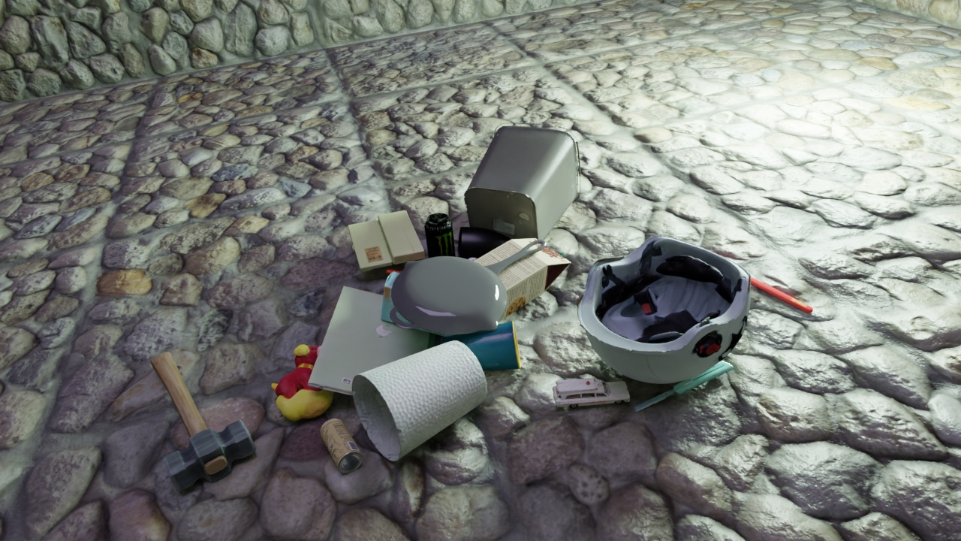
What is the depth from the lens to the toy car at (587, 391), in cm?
103.8
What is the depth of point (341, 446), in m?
0.977
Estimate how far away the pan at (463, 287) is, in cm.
117.8
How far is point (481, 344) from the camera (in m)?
1.078
